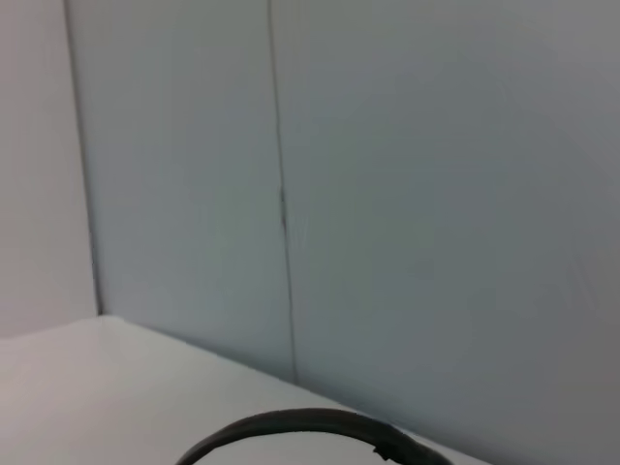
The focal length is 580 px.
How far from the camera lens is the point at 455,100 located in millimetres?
452

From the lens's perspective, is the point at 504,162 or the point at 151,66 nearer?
the point at 504,162

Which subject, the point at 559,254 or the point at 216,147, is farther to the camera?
the point at 216,147

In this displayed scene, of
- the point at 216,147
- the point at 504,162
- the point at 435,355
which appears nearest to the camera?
the point at 504,162

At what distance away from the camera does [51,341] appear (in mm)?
776

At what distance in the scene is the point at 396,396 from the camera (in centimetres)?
54.1

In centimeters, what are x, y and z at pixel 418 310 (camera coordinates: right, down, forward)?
(8.8, 6.7, 51.0)

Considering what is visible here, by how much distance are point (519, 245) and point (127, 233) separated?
1.817 feet

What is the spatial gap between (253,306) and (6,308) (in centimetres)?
36.2

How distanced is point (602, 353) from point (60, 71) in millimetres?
736

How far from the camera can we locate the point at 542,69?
405 mm

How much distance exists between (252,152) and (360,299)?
0.642 feet

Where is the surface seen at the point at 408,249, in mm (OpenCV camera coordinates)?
(79, 14, 506)

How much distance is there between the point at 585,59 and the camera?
0.385 meters

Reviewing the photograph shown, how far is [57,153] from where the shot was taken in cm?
80.8

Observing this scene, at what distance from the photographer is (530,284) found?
0.437 m

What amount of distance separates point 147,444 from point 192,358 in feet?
0.642

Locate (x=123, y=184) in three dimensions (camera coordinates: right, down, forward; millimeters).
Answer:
(-259, -66, 793)

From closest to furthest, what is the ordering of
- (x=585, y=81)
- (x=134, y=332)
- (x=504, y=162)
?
(x=585, y=81) → (x=504, y=162) → (x=134, y=332)

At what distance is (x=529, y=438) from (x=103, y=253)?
63.5cm

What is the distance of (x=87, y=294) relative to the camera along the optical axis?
86.6 cm

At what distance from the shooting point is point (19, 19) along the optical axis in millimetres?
757

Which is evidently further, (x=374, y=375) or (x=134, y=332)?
(x=134, y=332)
